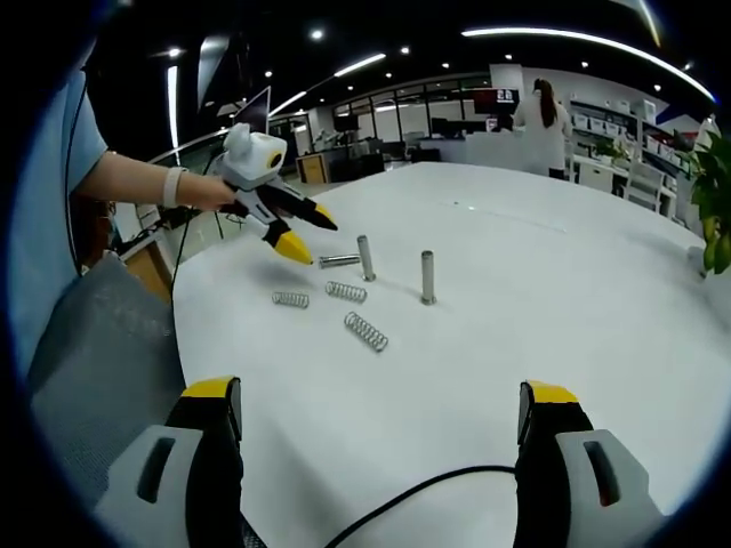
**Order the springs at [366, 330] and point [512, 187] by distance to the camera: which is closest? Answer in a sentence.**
Pretty sure it's the springs at [366, 330].

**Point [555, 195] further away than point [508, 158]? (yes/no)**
No

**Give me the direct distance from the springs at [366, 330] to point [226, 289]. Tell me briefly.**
Just about 270 mm.

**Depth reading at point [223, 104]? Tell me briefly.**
3533 mm, roughly.

